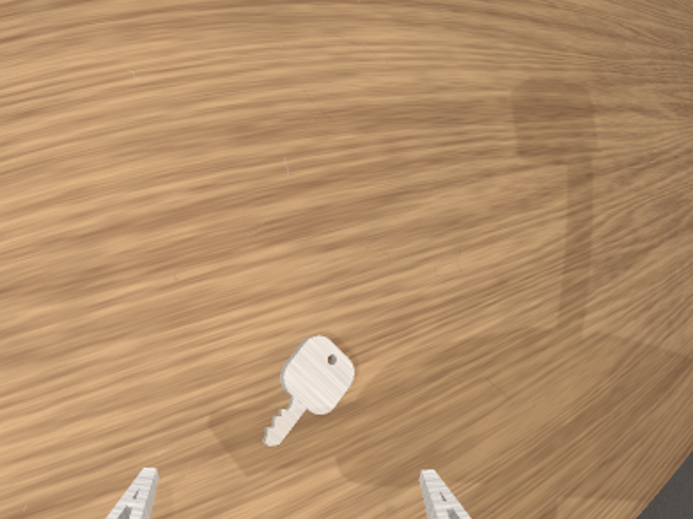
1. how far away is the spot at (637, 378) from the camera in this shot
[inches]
13 inches
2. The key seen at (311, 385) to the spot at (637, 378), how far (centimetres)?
25 centimetres
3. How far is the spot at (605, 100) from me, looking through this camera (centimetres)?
34 centimetres
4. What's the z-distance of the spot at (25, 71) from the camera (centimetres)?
15 centimetres
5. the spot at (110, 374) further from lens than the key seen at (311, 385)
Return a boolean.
False
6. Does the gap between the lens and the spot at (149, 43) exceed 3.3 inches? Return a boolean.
True
